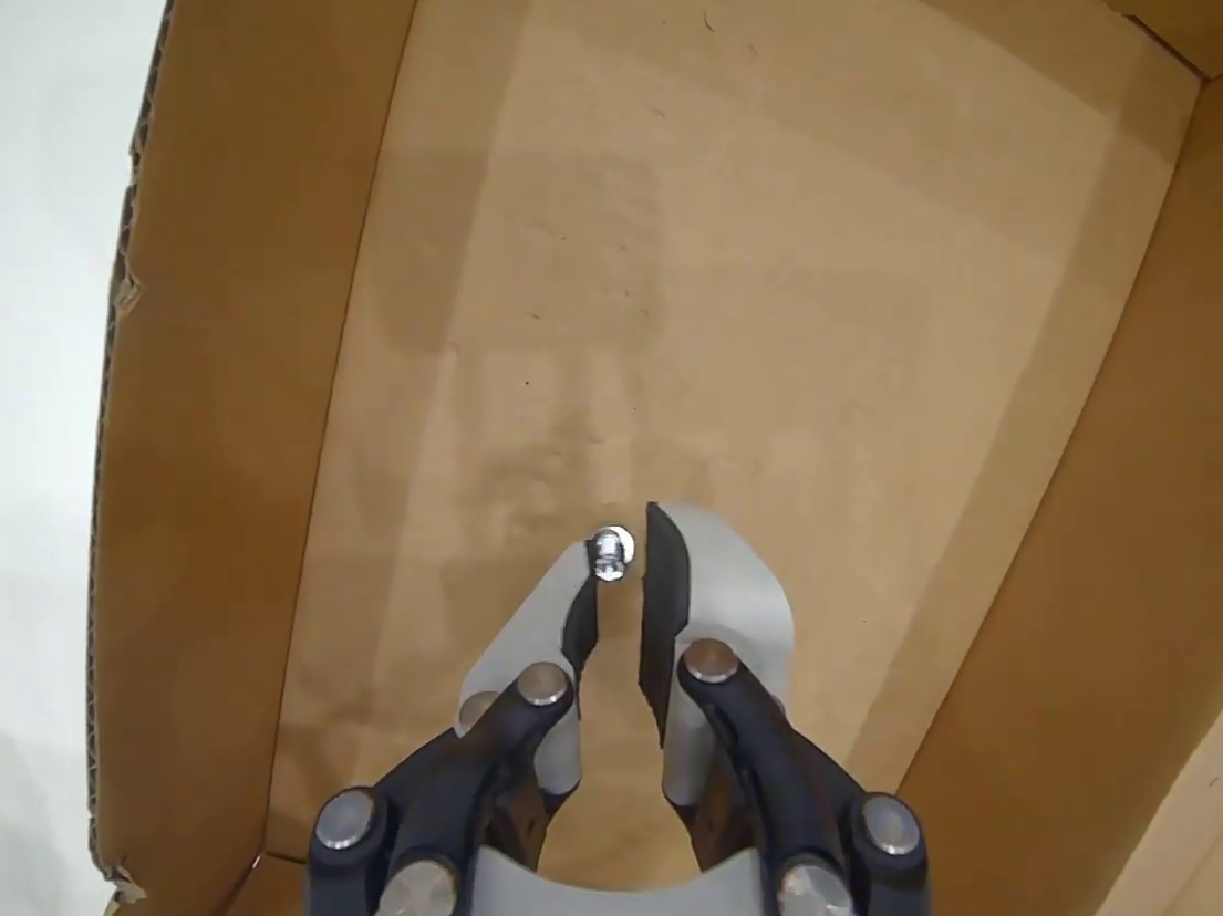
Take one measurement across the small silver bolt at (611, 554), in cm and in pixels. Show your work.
Actual size ≈ 1.5 cm
Edges: (606, 525), (617, 581)
Size in the image = √((617 − 606)² + (581 − 525)²) = 57 px
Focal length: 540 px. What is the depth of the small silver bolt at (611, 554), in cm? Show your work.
Depth = focal length × actual size ÷ size in the image = 540 × 1.5 ÷ 57 = 14.2 cm
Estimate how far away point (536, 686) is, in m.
0.083
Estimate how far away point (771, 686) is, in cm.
9.3
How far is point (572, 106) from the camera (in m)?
0.118
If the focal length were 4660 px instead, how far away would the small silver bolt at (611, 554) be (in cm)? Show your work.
Depth = focal length × actual size ÷ size in the image = 4660 × 1.5 ÷ 57 = 122.6 cm
